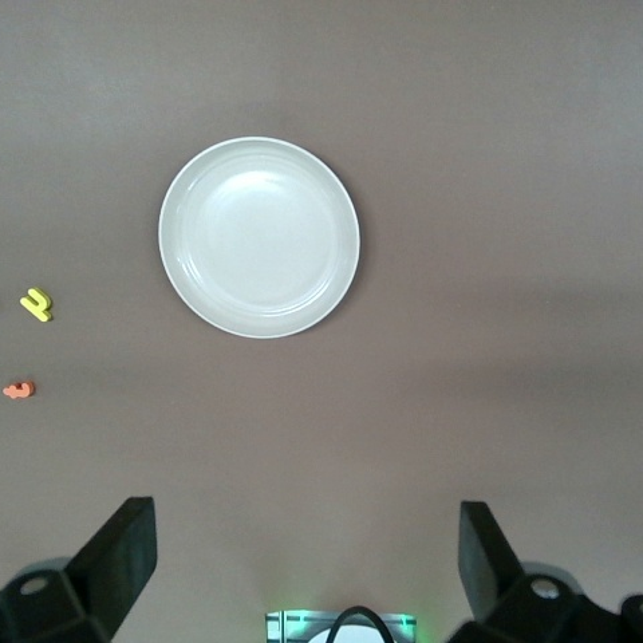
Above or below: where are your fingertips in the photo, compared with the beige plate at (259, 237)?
Below.
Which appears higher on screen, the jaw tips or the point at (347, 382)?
The point at (347, 382).
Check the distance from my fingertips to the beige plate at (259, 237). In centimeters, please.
About 40.4 centimeters.
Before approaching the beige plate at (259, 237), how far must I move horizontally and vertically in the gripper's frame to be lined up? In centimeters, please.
Left by 7.5 centimeters / up by 10.4 centimeters.
